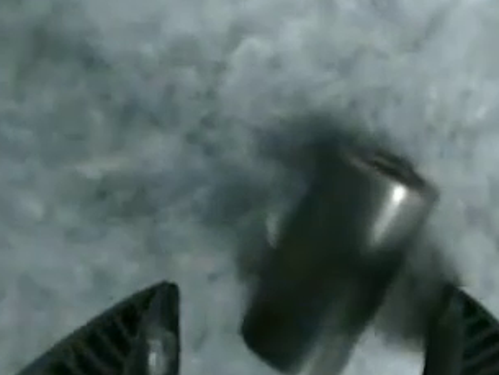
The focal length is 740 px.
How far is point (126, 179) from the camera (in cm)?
12.6
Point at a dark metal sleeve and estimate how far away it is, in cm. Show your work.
Location: (332, 261)
Opposite edges: (282, 232), (388, 289)
Apparent size = sqrt((388 - 282)^2 + (289 - 232)^2) = 120 px
Physical size ≈ 1.9 cm
Distance from the camera = focal length * physical size / apparent size = 740 * 1.9 / 120 = 11.7 cm
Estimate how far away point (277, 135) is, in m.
0.120
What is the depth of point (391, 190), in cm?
10.6
